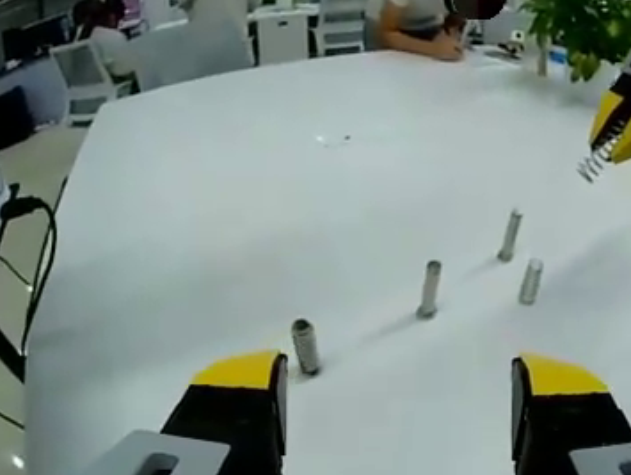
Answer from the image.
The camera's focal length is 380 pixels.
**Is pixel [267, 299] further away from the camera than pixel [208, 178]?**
no

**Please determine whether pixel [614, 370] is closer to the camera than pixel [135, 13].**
yes

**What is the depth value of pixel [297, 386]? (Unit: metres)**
roughly 0.271 metres

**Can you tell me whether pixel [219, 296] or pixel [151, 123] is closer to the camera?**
pixel [219, 296]

